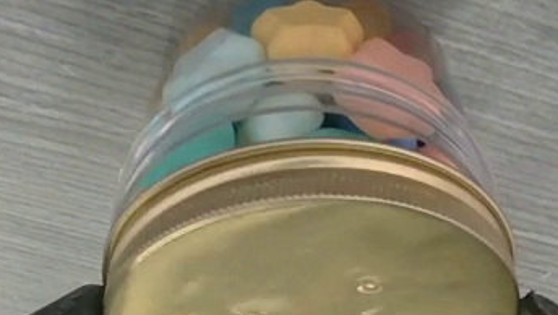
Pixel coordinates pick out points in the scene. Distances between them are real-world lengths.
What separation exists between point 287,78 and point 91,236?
0.112 meters

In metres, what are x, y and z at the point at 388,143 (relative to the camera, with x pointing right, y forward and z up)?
(0.020, 0.129, 0.002)

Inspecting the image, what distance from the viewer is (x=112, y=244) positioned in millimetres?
135

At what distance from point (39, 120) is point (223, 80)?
79 millimetres

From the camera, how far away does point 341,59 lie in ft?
0.474

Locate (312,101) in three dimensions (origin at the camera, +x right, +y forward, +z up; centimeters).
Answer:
(0.6, 13.3, 1.0)

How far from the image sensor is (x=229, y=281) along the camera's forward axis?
0.421ft

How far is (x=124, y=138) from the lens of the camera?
0.663ft

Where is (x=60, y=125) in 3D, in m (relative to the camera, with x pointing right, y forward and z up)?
(-0.060, 0.201, 0.008)

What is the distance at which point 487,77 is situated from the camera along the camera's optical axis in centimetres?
18.6

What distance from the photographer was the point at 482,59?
183 millimetres

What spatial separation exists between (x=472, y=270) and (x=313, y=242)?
31 millimetres

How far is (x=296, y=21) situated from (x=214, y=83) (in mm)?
23

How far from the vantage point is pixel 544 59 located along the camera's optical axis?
0.183 meters

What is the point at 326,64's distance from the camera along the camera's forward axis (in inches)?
5.59

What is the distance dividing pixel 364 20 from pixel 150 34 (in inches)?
2.21

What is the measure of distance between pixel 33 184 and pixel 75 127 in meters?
0.026

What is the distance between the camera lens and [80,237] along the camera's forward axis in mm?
224
